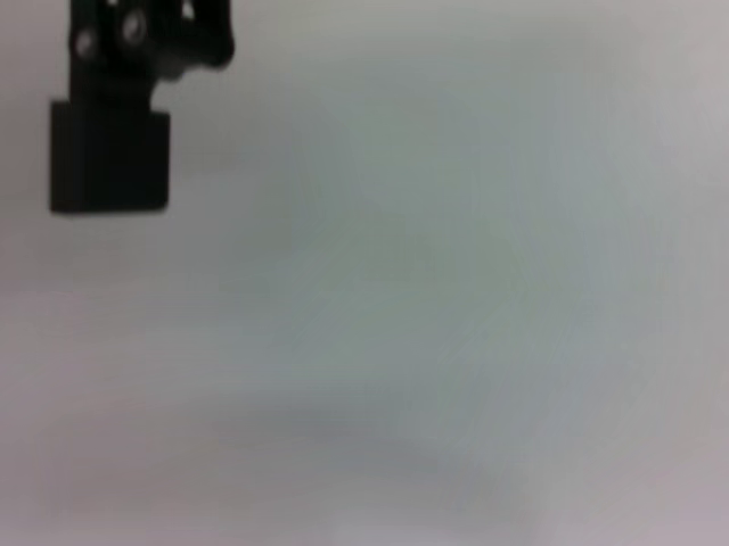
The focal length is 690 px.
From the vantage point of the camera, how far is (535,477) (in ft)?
0.72

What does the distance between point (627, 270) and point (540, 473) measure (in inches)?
2.96

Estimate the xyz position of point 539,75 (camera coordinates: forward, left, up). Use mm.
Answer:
(263, -68, 76)

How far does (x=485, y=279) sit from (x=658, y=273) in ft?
0.19

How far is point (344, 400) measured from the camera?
231mm

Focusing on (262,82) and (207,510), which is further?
(262,82)

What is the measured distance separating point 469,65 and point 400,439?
14.3 centimetres

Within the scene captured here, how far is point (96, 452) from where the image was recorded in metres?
0.23

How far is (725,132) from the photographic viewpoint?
25.1 centimetres

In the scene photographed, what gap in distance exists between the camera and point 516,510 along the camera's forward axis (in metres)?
0.22

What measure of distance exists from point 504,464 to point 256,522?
8.1cm

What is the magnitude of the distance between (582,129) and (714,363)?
0.09 m

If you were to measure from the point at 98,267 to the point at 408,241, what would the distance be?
0.365ft

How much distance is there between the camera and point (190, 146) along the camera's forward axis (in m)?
0.26

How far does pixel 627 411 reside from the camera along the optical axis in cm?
22.5

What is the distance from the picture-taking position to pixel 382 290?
241mm

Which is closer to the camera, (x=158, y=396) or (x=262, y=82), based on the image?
(x=158, y=396)

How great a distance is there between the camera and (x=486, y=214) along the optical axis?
247 mm

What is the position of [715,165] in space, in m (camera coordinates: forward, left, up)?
(0.248, -0.127, 0.040)

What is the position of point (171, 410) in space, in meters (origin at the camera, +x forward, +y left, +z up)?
(0.233, 0.062, -0.045)
